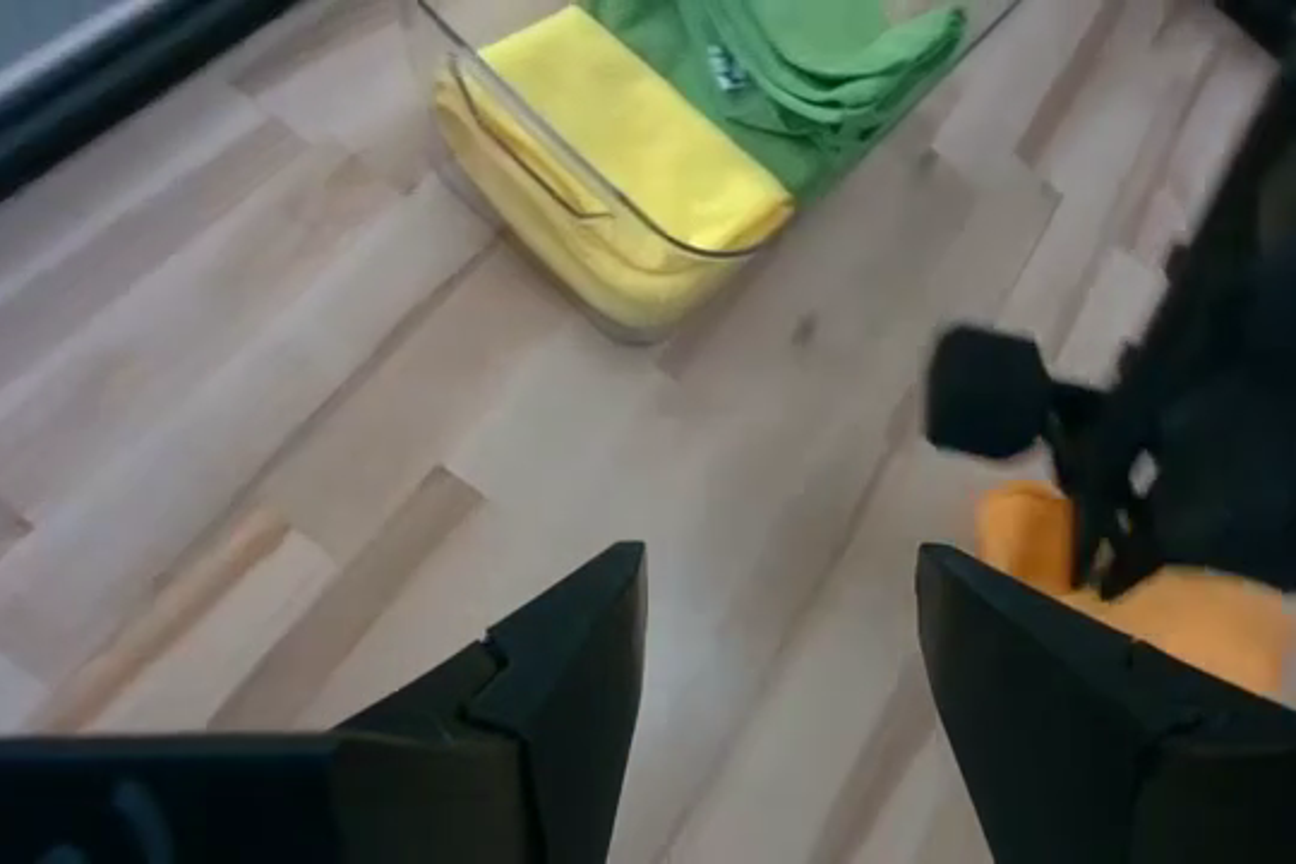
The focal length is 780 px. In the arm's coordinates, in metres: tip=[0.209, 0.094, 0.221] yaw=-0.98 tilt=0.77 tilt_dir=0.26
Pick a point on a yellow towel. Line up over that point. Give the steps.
Yellow towel: at (606, 104)
Where the gripper would land: (571, 683)
Gap right in the image ~ -0.007 m (as if seen from straight overhead; perspective puts the point's pixel right of the landing spot)
Gap up in the image ~ 0.244 m
Image right, in the arm's axes = (cos(yaw), sin(yaw)) = (cos(-0.98), sin(-0.98)) = (0.557, -0.830)
Image up, in the arm's axes = (-sin(yaw), cos(yaw)) = (0.830, 0.557)
Move = gap right * image right + gap up * image up = -0.007 * (0.557, -0.830) + 0.244 * (0.830, 0.557) = (0.199, 0.142) m
New position = tip + move = (0.209, 0.094) + (0.199, 0.142) = (0.408, 0.236) m
Distance to move = sqrt(0.199**2 + 0.142**2) = 0.244 m
Lined up to begin with (within 0.02 m)? 0.244 >= 0.02, so no
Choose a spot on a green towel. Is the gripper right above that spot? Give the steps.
Green towel: at (798, 70)
Where the gripper would land: (571, 683)
Gap right in the image ~ 0.080 m
Gap up in the image ~ 0.273 m
Image right, in the arm's axes = (cos(yaw), sin(yaw)) = (cos(-0.98), sin(-0.98)) = (0.557, -0.830)
Image up, in the arm's axes = (-sin(yaw), cos(yaw)) = (0.830, 0.557)
Move = gap right * image right + gap up * image up = 0.080 * (0.557, -0.830) + 0.273 * (0.830, 0.557) = (0.271, 0.086) m
New position = tip + move = (0.209, 0.094) + (0.271, 0.086) = (0.480, 0.180) m
Distance to move = sqrt(0.271**2 + 0.086**2) = 0.284 m
Lined up (within 0.02 m)? 0.284 >= 0.02, so no
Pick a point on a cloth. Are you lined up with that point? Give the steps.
Cloth: at (1215, 620)
Where the gripper would land: (571, 683)
Gap right in the image ~ 0.338 m
Gap up in the image ~ 0.036 m
Image right, in the arm's axes = (cos(yaw), sin(yaw)) = (cos(-0.98), sin(-0.98)) = (0.557, -0.830)
Image up, in the arm's axes = (-sin(yaw), cos(yaw)) = (0.830, 0.557)
Move = gap right * image right + gap up * image up = 0.338 * (0.557, -0.830) + 0.036 * (0.830, 0.557) = (0.218, -0.260) m
New position = tip + move = (0.209, 0.094) + (0.218, -0.260) = (0.427, -0.166) m
Distance to move = sqrt(0.218**2 + (-0.260)**2) = 0.339 m
Lined up (within 0.02 m)? 0.339 >= 0.02, so no
